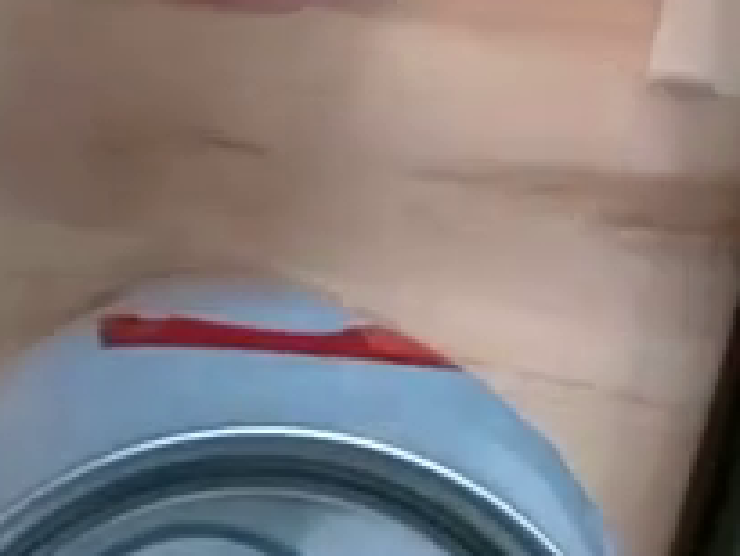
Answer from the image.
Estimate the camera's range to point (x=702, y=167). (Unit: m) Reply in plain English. The distance from the camera to point (x=702, y=167) is 0.224 m.
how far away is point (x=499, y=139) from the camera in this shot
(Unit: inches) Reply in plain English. Along the camera's viewing axis, point (x=499, y=139) is 8.5 in out.
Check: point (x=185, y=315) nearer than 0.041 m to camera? No
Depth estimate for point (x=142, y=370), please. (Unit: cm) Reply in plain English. The range from the camera to point (x=142, y=370) is 8.4 cm.
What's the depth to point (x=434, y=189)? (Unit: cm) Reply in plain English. The depth of point (x=434, y=189) is 21.4 cm.
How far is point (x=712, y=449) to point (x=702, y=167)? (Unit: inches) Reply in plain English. The actual distance between point (x=712, y=449) and point (x=702, y=167) is close to 2.0 in.
